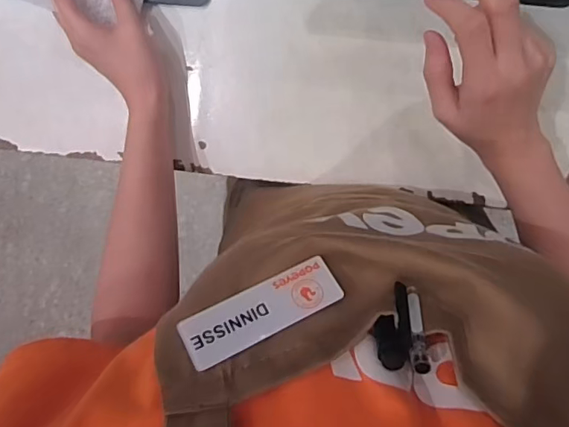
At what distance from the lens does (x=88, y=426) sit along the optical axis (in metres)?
0.21

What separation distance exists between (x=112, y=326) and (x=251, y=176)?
19.3 centimetres

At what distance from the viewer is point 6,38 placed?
0.52 meters

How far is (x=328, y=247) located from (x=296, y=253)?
0.052 ft

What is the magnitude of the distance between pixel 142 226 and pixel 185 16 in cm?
20.6

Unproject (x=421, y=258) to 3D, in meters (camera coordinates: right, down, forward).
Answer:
(0.064, 0.021, 0.241)

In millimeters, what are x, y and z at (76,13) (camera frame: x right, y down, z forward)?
(-176, -169, 442)

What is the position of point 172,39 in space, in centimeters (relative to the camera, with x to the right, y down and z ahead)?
(-10.6, -16.6, 49.3)

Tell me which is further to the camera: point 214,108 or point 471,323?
point 214,108

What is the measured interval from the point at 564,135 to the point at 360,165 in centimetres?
19.1

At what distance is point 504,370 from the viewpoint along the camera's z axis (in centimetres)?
22.6

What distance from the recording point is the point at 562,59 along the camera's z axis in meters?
0.46

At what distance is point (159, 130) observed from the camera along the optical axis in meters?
0.47

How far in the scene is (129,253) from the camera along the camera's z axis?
0.43 meters

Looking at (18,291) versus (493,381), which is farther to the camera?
(18,291)

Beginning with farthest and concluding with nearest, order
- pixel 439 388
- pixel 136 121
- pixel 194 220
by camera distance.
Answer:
1. pixel 194 220
2. pixel 136 121
3. pixel 439 388

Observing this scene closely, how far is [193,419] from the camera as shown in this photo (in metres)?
0.20

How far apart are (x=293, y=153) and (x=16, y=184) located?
3.737 feet

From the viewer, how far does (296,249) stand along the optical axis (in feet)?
0.81

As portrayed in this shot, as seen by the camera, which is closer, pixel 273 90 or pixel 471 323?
pixel 471 323

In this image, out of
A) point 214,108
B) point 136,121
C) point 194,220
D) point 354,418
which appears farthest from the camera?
point 194,220

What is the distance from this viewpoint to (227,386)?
0.21 m

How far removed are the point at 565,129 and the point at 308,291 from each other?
0.36 m
